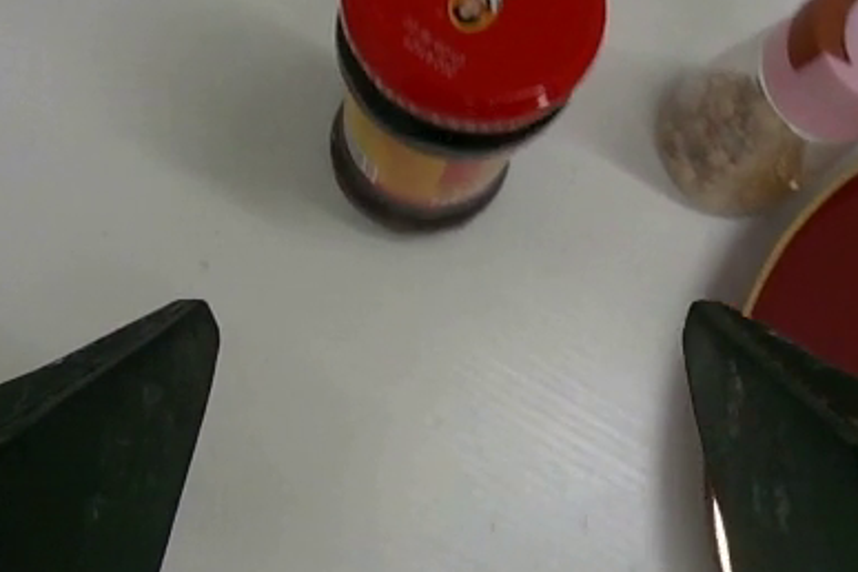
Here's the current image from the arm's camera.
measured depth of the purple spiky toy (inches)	not in frame
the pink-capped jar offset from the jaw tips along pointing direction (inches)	5
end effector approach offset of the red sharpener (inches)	not in frame
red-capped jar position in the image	(471,47)
